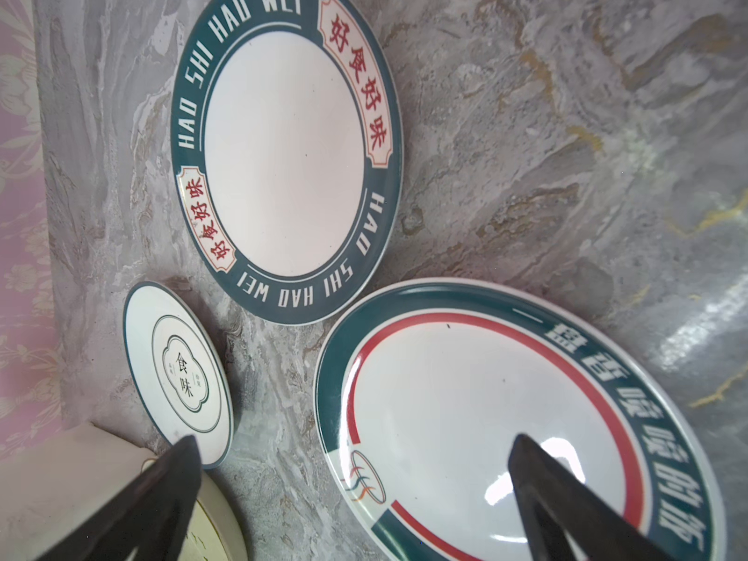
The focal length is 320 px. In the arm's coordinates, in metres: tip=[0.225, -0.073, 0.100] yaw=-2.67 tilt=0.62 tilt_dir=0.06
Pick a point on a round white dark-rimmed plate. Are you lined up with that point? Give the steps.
Round white dark-rimmed plate: at (454, 363)
Going straight down, the gripper lands at: (438, 345)
Offset right in the picture ≈ 0.008 m
Offset up in the picture ≈ -0.008 m
Picture right, in the arm's axes = (cos(yaw), sin(yaw)) = (cos(-2.67), sin(-2.67)) = (-0.891, -0.454)
Picture up, in the arm's axes = (-sin(yaw), cos(yaw)) = (0.454, -0.891)
Move = offset right · picture right + offset up · picture up = 0.008 · (-0.891, -0.454) + (-0.008) · (0.454, -0.891) = (-0.011, 0.003) m
New position = tip + move = (0.225, -0.073) + (-0.011, 0.003) = (0.214, -0.070) m
Distance to move = √((-0.011)² + 0.003²) = 0.011 m
Lined up (within 0.02 m)? 0.011 < 0.02, so yes
